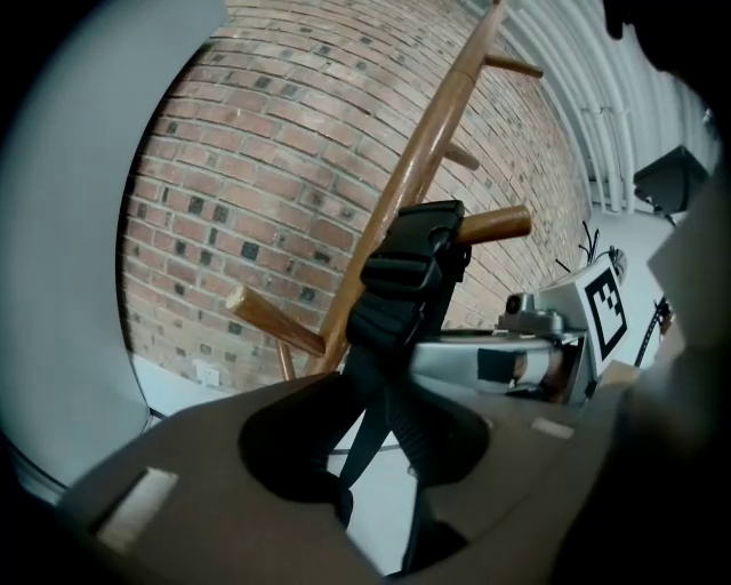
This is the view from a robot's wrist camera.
1. Can you tell how far the peg @ (495, 222) is from the camera, in cm?
7.6 cm
2. depth of the spot at pixel (355, 197)
In cm, please.
39.4 cm
3. Distance of the spot at pixel (471, 319) relative to the peg @ (495, 222), in cm?
73.5 cm
